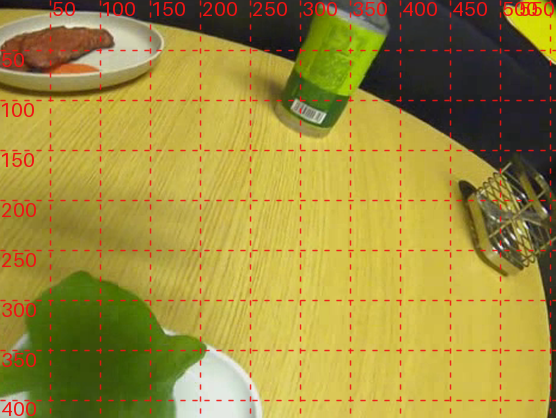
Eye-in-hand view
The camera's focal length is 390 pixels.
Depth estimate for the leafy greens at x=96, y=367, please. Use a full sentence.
The distance from the camera to the leafy greens at x=96, y=367 comes out to 14.2 cm.
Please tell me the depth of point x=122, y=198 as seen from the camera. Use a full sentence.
Measured from the camera, point x=122, y=198 is 26.1 cm away.
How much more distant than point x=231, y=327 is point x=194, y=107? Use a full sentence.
Subtracting the depth of point x=231, y=327 from that of point x=194, y=107 gives 13.5 cm.
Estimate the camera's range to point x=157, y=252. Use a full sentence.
Along the camera's viewing axis, point x=157, y=252 is 24.1 cm out.
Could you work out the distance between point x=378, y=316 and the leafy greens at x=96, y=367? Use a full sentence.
Taking depth into account, point x=378, y=316 and the leafy greens at x=96, y=367 are 20.2 cm apart.
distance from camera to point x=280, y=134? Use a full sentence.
The depth of point x=280, y=134 is 37.4 cm.
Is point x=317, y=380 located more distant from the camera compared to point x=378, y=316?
no
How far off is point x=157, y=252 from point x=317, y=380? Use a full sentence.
Going straight from point x=317, y=380 to point x=157, y=252 covers 13.9 cm.
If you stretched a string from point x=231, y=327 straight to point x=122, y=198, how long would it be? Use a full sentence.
In the real scene, point x=231, y=327 and point x=122, y=198 are separated by 12.7 cm, point to point.
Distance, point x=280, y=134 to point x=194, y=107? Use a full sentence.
The actual distance between point x=280, y=134 and point x=194, y=107 is close to 8.5 cm.
